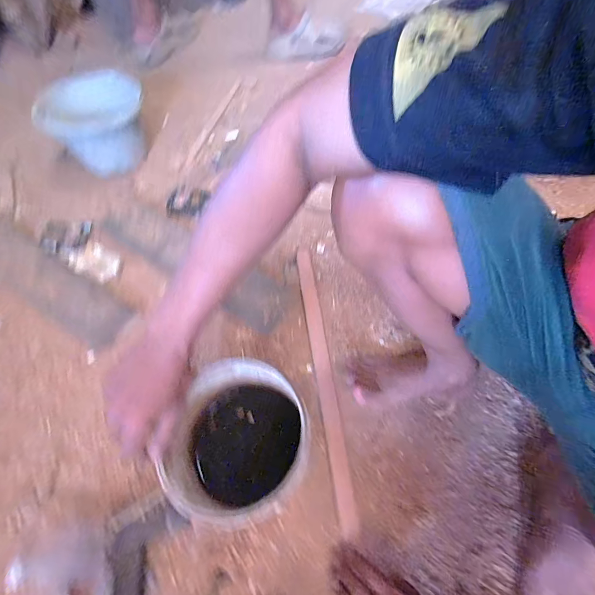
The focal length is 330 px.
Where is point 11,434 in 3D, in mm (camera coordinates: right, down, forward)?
(-526, 253, 604)

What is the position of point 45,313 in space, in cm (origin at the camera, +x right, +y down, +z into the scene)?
(-57.2, 3.7, 74.3)

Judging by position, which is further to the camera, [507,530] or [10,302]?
[10,302]

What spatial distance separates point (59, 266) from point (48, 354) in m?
0.228

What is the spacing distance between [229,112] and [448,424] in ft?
3.549

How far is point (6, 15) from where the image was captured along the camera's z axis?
1.256 m

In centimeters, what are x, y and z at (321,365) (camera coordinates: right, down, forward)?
(4.6, 13.3, 63.7)

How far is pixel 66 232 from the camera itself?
0.843 m

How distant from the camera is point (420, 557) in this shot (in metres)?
0.494

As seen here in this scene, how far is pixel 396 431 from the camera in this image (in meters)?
0.575

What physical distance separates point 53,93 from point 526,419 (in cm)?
133.0

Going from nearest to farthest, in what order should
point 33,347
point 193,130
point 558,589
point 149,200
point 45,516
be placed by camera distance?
1. point 558,589
2. point 45,516
3. point 33,347
4. point 149,200
5. point 193,130

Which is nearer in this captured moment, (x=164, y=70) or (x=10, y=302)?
(x=10, y=302)

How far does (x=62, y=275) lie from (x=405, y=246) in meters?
0.838

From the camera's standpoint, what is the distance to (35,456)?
58.1 centimetres

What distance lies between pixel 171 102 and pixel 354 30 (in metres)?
0.856

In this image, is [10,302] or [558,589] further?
[10,302]

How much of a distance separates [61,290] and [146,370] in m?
0.590

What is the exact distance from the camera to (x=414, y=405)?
592mm

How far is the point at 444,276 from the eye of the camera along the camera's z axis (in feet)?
0.878

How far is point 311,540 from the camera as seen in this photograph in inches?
19.87

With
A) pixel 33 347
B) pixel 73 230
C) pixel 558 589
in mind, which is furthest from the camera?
pixel 73 230

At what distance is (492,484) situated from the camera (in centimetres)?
53.8
